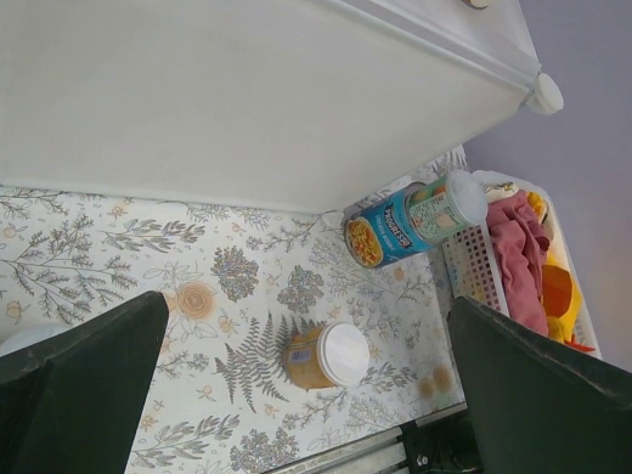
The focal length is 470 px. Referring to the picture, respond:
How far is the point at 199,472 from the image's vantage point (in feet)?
1.415

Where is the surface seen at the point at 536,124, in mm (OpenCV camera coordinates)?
(414, -211, 888)

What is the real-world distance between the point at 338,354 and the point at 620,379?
1.337ft

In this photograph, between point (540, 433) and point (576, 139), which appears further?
point (576, 139)

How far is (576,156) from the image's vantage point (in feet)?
2.736

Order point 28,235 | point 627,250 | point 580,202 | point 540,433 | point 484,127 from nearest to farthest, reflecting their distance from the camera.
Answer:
point 540,433 → point 28,235 → point 484,127 → point 627,250 → point 580,202

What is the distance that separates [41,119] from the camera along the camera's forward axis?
1.061 feet

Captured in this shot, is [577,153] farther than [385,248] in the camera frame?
Yes

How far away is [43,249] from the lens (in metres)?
0.412

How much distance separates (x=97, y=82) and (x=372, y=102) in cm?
20.0

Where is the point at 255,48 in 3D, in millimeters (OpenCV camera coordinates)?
(-37, -116, 293)

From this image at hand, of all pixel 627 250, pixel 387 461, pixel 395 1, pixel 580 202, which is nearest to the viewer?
pixel 395 1

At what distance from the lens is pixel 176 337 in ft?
1.509

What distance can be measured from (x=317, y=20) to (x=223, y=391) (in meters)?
0.354

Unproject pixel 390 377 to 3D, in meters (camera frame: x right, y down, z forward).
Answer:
(0.098, 0.184, 0.616)

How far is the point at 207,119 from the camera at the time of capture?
14.22 inches

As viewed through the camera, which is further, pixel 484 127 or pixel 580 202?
pixel 580 202

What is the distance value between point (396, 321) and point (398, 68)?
1.314ft

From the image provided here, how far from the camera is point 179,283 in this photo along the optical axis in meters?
0.480

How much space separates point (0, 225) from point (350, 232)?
396 millimetres

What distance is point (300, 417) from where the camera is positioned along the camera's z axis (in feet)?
1.689

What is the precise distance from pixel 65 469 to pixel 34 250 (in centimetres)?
37.4

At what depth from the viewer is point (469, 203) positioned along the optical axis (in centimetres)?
53.0
